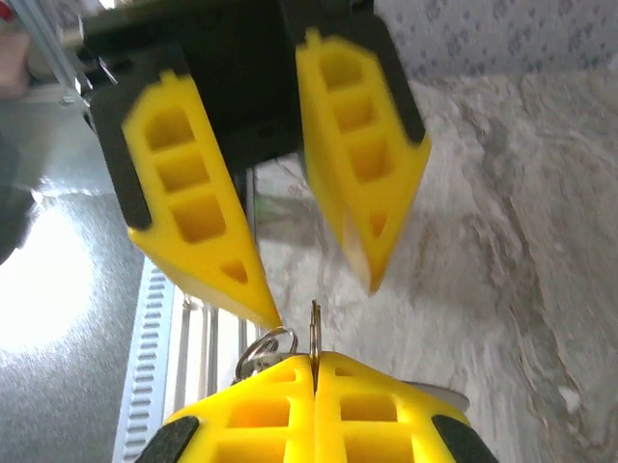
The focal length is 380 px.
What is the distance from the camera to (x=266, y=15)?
108 millimetres

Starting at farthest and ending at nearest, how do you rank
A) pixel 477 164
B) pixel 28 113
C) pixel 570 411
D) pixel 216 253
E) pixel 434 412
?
1. pixel 28 113
2. pixel 477 164
3. pixel 570 411
4. pixel 216 253
5. pixel 434 412

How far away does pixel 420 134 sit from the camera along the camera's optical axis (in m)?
0.096

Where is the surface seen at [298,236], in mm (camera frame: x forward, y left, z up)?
(459, 14, -6)

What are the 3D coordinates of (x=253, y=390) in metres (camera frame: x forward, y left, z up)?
(0.074, 0.011, -0.031)

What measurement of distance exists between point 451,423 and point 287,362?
38 mm

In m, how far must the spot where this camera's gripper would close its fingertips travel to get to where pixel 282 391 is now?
0.021

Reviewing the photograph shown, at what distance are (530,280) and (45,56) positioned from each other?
77.0cm

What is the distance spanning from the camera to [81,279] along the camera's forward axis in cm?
42.4

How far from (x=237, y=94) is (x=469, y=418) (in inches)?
13.88

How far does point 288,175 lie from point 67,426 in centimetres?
36.5

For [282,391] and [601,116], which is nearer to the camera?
[282,391]

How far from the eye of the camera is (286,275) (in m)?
0.429

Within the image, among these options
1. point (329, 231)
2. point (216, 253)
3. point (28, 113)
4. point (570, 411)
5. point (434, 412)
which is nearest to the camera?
point (434, 412)

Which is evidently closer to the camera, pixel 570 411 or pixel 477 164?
pixel 570 411

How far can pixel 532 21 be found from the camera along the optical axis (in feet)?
2.137

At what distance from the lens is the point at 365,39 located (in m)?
0.101

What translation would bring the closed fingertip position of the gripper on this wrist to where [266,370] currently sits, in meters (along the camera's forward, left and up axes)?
(-0.011, 0.011, 0.005)

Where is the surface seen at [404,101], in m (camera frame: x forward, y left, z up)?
(0.098, -0.024, 0.034)

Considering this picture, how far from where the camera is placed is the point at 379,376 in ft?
0.259

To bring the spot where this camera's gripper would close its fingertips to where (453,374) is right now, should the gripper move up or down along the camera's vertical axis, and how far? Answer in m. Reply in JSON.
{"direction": "down", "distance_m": 0.104}

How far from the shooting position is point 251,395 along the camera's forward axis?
0.072 metres

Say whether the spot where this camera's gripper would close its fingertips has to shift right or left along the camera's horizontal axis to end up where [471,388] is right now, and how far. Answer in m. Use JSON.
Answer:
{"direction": "right", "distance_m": 0.154}

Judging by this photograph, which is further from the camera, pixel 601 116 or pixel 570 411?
pixel 601 116

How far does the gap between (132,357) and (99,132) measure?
1.135 ft

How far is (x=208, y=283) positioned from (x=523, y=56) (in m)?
0.828

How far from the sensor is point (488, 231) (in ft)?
1.527
